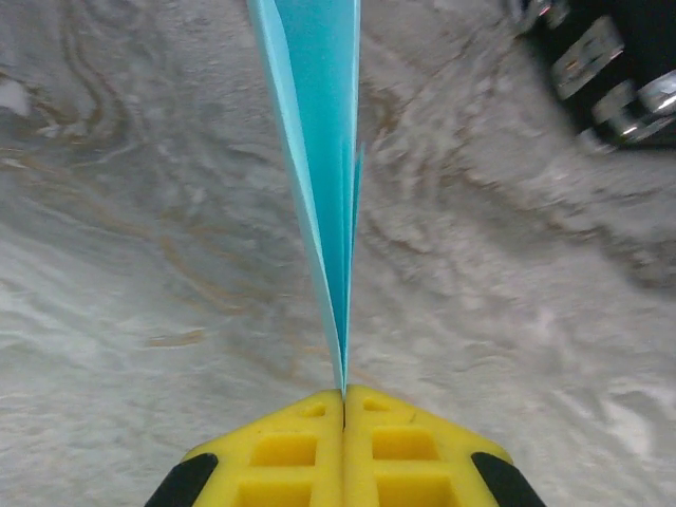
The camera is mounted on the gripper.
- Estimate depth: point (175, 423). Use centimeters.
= 17.5
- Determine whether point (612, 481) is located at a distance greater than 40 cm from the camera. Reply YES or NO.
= NO
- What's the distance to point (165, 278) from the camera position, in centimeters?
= 19.3
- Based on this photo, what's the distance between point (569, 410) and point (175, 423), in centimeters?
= 19.6
